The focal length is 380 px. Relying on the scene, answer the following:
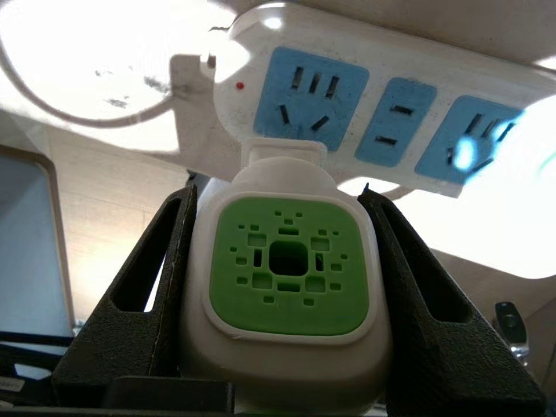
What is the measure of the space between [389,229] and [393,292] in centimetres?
1.9

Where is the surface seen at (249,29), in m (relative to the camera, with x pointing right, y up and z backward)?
(-0.012, 0.076, -0.160)

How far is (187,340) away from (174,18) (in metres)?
0.153

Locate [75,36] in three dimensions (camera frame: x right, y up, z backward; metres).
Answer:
(-0.099, 0.084, -0.177)

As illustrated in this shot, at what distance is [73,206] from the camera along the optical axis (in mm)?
1345

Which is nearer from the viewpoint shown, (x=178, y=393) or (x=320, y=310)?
(x=178, y=393)

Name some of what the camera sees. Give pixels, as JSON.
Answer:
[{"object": "power strip", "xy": [394, 109]}]

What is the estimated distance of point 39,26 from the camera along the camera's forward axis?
17.4 cm

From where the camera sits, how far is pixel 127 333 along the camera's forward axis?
0.219ft

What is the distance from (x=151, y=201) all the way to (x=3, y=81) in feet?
3.795

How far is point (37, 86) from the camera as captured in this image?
192 mm

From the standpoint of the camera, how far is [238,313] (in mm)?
74

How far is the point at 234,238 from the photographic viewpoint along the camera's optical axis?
8.3cm

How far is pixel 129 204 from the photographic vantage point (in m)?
1.320

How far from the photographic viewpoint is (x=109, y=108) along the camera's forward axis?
200 millimetres

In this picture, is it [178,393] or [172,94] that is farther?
[172,94]

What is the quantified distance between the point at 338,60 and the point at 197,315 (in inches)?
4.89

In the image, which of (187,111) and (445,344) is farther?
(187,111)
